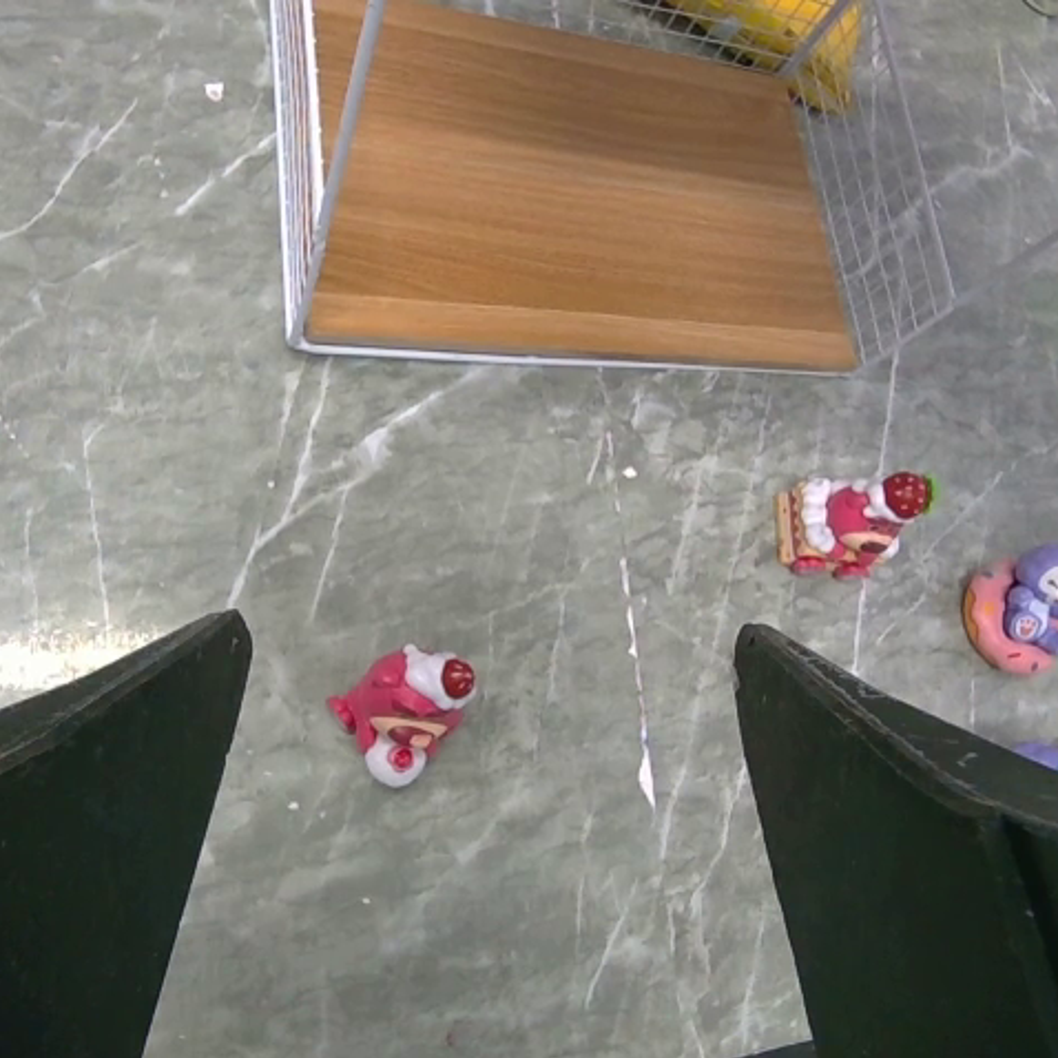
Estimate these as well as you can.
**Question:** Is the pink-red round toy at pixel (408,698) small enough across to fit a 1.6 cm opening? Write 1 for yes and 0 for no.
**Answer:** 0

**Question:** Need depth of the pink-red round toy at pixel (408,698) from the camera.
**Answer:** about 29 cm

